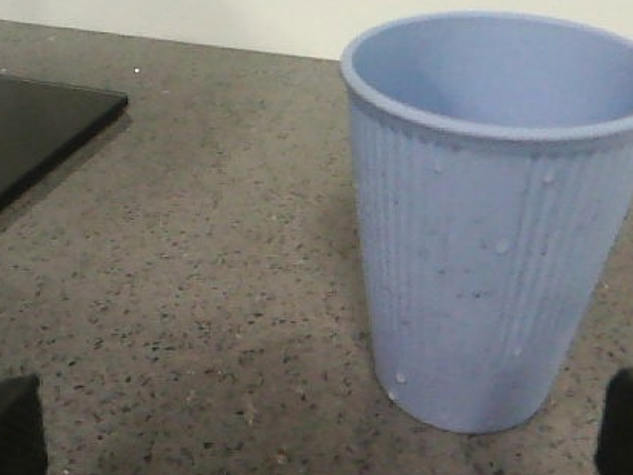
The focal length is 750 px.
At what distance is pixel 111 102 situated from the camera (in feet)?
1.324

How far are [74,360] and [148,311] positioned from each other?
1.25 inches

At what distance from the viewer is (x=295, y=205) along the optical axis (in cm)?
33.4

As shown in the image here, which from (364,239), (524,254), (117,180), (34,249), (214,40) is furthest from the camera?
(214,40)

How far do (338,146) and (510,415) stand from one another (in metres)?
0.197

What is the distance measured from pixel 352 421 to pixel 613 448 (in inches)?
4.81

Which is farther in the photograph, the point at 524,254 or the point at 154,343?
the point at 154,343

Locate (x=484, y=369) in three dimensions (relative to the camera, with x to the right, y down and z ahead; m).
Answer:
(0.043, 0.034, 0.194)

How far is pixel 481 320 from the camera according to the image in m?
0.181

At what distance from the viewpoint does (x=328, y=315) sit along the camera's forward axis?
270 millimetres

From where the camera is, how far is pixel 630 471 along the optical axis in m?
0.108

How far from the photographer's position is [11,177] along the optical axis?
339 mm

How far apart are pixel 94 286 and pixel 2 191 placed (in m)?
0.079

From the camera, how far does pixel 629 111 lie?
7.49 inches

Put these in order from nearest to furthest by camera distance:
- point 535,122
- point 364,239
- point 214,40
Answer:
point 364,239 < point 535,122 < point 214,40

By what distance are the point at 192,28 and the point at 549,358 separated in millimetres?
371

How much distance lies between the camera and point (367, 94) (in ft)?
0.546

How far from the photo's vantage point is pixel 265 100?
1.402ft

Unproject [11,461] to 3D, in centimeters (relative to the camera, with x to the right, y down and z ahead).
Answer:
(-4.1, 3.0, 10.3)

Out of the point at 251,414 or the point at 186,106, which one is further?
the point at 186,106

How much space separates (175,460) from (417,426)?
0.071 metres

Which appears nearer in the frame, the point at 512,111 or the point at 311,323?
the point at 512,111

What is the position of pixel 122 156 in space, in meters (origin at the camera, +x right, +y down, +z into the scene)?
(-0.096, -0.040, 0.374)
